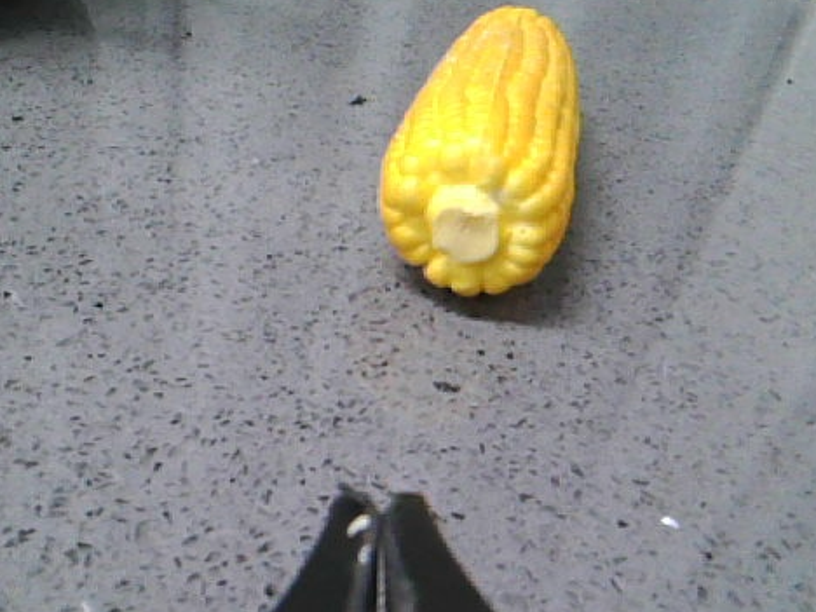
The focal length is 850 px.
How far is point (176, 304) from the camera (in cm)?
21.0
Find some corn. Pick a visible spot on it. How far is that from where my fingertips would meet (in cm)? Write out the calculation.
Where the fingertips would meet: at (388, 551), depth: about 11.7 cm
Corn: at (490, 145), depth: about 21.0 cm
Ahead = object depth - fingertip depth = 21.0 - 11.7 = 9.3 cm
Right of the fingertips: about 2.6 cm
Down from the fingertips: about -7.5 cm
Total distance = sqrt(ahead^2 + right^2 + down^2) = sqrt(9.3^2 + 2.6^2 + (-7.5)^2) = 12.2 cm
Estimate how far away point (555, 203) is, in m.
0.22
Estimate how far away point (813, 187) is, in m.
0.34
